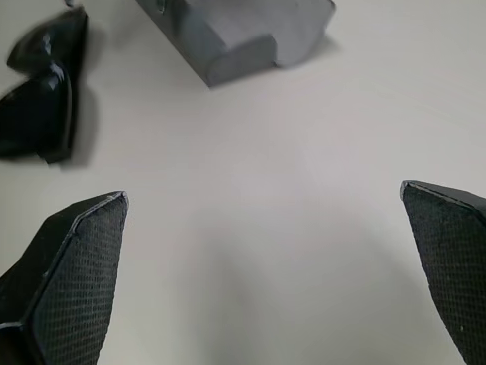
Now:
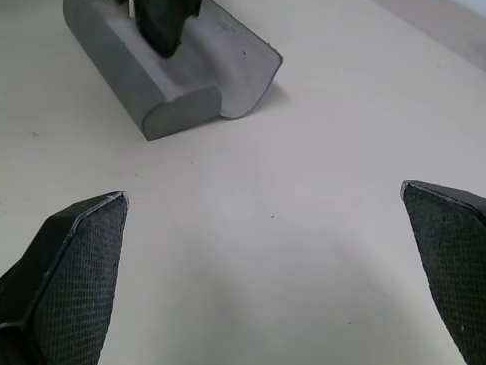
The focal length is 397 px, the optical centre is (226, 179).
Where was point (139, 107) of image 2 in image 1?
[200, 57]
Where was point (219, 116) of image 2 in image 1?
[275, 65]
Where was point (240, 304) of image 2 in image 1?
[304, 225]
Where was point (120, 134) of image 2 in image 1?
[183, 83]
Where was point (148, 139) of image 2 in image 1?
[209, 86]
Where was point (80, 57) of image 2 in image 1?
[140, 15]
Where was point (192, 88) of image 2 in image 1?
[250, 36]
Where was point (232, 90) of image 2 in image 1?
[285, 41]
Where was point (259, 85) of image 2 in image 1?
[312, 34]
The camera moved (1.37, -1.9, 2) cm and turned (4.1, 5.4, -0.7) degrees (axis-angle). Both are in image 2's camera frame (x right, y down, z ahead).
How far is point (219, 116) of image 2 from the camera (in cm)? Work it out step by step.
In image 1: (275, 65)
Lens distortion: small
With the camera's turn undone = (275, 65) rotated by (-4.1, -5.4, 0.7) degrees = (238, 96)
Disparity in y = 96 − 116 = -20 px
Pixels from centre = 96 − 179 = -83 px
Depth = (focal length × move down − pixels from centre × move ahead) / disparity = (397 × (-1.9) − (-83) × 2) / (-20) = (-754.3 − (-166)) / (-20) = -588.3 / (-20) = 29.4 cm
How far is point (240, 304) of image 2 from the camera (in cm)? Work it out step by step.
In image 1: (304, 225)
Lens distortion: small
With the camera's turn undone = (304, 225) rotated by (-4.1, -5.4, 0.7) degrees = (266, 254)
Disparity in y = 254 − 304 = -50 px
Pixels from centre = 254 − 179 = 75 px
Depth = (focal length × move down − pixels from centre × move ahead) / disparity = (397 × (-1.9) − 75 × 2) / (-50) = (-754.3 − 150) / (-50) = -904.3 / (-50) = 18.1 cm
